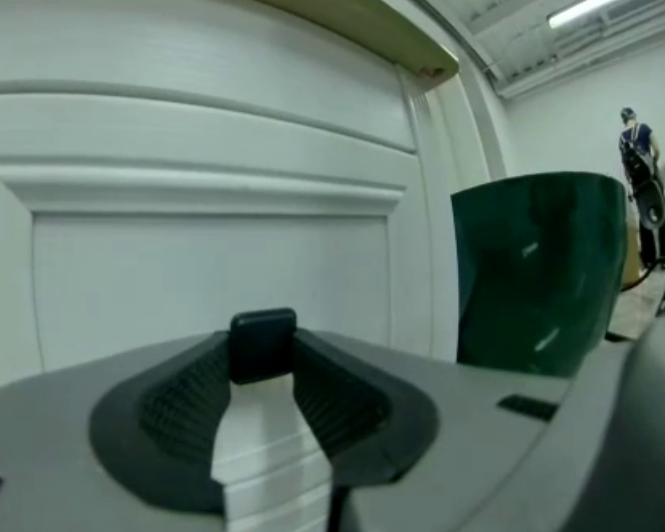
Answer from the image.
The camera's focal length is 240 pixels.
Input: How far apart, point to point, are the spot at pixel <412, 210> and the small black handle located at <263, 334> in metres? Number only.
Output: 0.142
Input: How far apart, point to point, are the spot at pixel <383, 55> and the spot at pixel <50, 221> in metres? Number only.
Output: 0.277
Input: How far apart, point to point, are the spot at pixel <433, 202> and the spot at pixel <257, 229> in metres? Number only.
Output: 0.160
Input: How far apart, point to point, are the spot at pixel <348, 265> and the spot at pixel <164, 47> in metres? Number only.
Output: 0.157
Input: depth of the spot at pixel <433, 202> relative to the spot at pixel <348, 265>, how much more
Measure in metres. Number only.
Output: 0.055
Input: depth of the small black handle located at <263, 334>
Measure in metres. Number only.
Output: 0.110
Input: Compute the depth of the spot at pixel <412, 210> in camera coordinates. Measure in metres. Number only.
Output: 0.188
